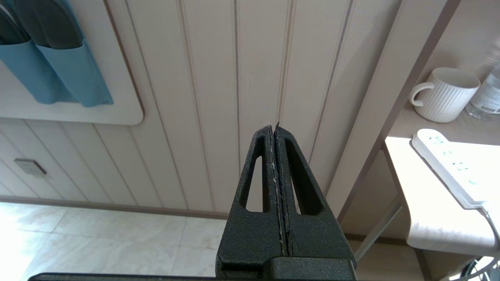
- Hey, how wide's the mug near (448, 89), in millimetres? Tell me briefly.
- The real width of the mug near (448, 89) is roughly 95 millimetres.
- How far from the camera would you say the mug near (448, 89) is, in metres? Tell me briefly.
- Measured from the camera, the mug near (448, 89) is 0.515 metres away.
